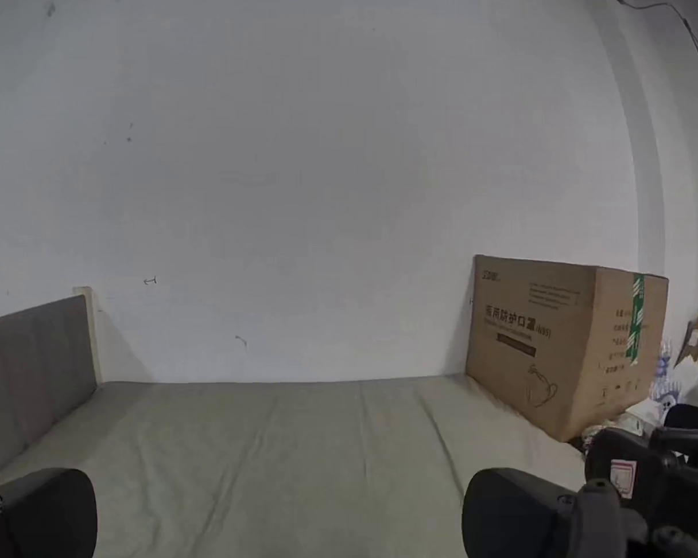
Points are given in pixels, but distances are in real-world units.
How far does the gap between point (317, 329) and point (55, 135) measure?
4.370 ft

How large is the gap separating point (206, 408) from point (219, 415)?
0.065 m

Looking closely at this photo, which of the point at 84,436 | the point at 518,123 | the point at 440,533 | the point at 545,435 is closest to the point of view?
the point at 440,533

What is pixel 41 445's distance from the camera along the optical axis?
49.5cm

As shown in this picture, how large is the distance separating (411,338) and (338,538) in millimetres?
872

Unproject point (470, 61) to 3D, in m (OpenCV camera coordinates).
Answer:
(0.582, -0.964, 1.213)

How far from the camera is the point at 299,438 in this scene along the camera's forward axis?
2.509 ft

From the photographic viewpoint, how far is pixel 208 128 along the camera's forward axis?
3.344 ft

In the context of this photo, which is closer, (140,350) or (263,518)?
(263,518)

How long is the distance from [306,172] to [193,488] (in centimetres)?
101.3

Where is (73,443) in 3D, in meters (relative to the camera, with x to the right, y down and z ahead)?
(-0.691, 0.416, 0.549)

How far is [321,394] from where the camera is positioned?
1.048 metres

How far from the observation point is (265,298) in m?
1.112

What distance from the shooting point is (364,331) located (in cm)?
120.3

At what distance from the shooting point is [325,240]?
1143 mm

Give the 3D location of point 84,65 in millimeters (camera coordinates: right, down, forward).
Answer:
(-1019, -953, 859)

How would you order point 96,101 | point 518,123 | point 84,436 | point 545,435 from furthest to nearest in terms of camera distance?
point 518,123 > point 96,101 > point 545,435 > point 84,436

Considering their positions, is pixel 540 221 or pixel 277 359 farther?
pixel 540 221

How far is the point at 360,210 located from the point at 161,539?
1.108 metres

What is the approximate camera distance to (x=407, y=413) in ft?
3.103

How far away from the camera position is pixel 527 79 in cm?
128.0

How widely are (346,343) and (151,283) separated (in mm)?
748

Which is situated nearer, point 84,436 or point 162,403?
point 84,436
